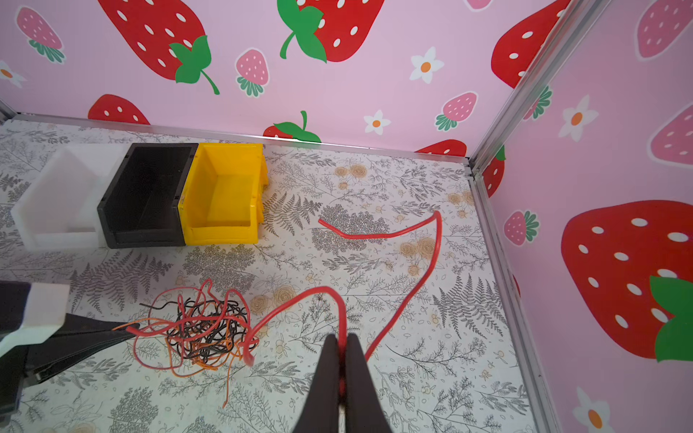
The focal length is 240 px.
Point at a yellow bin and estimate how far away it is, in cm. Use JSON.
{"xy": [220, 205], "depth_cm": 48.7}
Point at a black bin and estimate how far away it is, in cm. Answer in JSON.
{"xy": [138, 206], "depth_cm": 45.5}
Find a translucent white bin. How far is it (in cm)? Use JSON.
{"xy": [54, 212], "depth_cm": 42.0}
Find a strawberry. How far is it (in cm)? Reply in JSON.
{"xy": [626, 245], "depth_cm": 30.1}
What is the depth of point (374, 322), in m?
0.40
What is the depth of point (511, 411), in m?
0.34
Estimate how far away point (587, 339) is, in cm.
34.0
